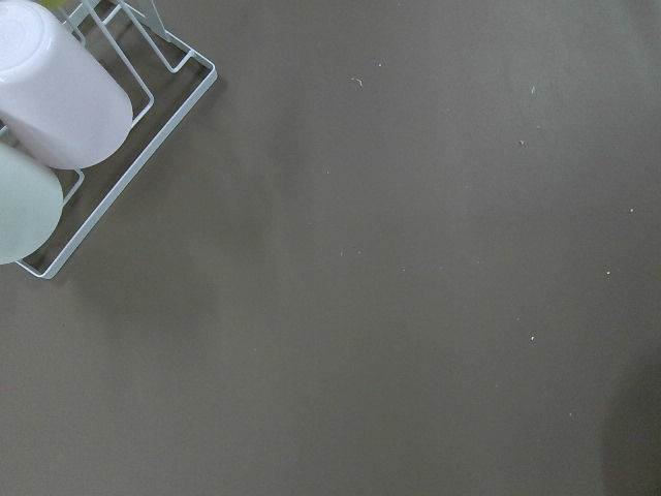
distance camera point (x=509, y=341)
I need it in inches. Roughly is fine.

Approx. 17 in

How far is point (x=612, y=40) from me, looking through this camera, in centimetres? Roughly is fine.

Approx. 53 cm

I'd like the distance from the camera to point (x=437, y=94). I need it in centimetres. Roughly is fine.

Approx. 49 cm

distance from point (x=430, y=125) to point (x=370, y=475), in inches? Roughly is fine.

Approx. 13 in

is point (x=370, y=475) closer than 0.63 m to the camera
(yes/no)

Yes

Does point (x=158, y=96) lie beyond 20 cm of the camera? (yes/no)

Yes

